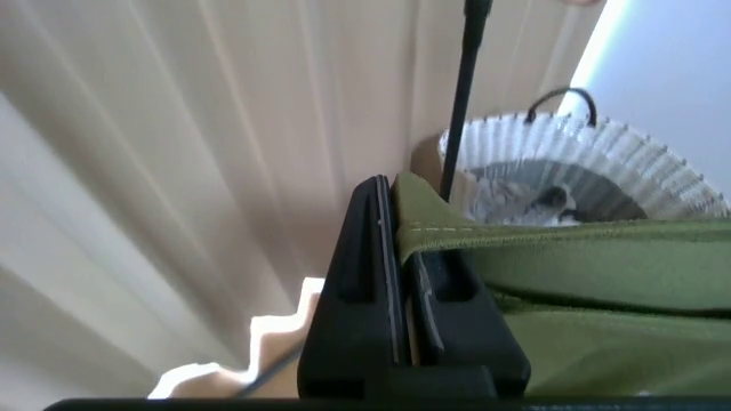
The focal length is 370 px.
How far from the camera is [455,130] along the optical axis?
0.661 m

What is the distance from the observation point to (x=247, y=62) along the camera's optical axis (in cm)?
56.2

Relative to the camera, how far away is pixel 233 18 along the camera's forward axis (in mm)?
515

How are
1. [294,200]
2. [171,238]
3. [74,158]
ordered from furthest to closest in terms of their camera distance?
[294,200] > [171,238] > [74,158]

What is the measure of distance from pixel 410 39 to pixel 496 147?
0.380 meters

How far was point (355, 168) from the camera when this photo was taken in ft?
2.838

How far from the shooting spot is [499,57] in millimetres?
908

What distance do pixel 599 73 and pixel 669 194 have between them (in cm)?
59.8

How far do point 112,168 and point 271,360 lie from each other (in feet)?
2.179

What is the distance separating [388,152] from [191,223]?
461 mm

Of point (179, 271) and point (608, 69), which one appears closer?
point (179, 271)

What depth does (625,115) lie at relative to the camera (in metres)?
1.207

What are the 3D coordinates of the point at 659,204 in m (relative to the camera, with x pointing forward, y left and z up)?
(0.818, -0.653, -0.002)

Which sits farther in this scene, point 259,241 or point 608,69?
point 608,69

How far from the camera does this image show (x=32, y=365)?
628 millimetres

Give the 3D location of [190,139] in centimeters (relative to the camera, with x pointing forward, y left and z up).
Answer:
(55.1, 25.1, 9.4)

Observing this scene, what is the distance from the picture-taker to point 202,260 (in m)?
0.747

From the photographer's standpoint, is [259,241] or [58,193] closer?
[58,193]

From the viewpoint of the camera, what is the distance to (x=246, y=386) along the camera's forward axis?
950 mm

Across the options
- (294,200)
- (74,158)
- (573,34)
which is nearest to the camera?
(74,158)

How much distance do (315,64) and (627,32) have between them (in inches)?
40.93

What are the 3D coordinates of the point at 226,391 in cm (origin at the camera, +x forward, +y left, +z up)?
(94.0, 33.8, -47.0)
